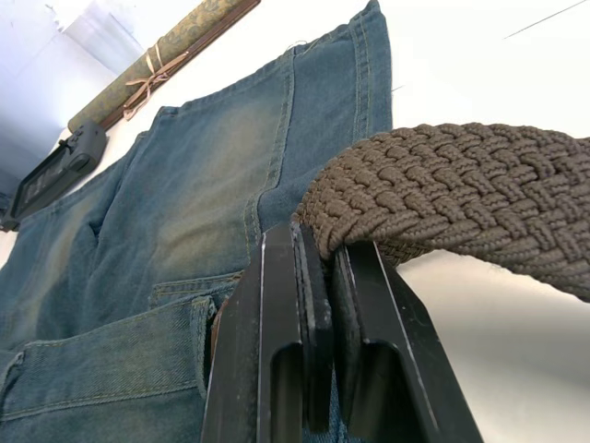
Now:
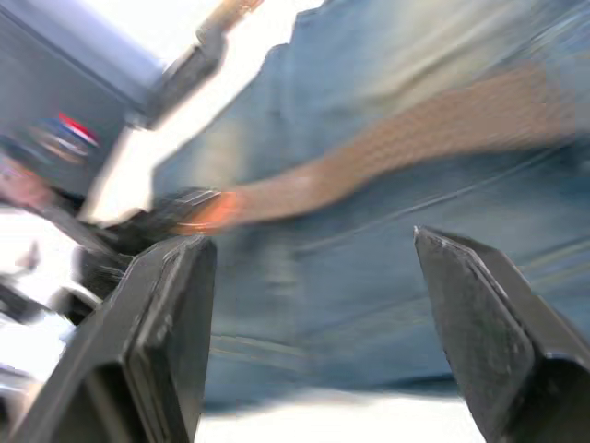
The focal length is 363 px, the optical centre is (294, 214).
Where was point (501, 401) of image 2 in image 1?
on the gripper
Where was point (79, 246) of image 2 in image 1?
out of view
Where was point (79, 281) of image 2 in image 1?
out of view
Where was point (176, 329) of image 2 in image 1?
on the gripper
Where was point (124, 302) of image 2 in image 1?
on the gripper
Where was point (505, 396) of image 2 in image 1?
on the gripper
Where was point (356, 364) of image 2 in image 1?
out of view
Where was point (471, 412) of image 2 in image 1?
on the gripper
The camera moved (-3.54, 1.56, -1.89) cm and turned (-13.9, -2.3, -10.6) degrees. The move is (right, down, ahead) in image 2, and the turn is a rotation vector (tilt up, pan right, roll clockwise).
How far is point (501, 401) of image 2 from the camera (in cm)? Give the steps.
Same point in image 1: it moves with the camera, so can't triangulate
Depth by eye ≈ 6.4 cm
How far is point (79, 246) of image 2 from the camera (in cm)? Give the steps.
Same point in image 1: out of view, so can't triangulate
Depth by eye ≈ 21.3 cm
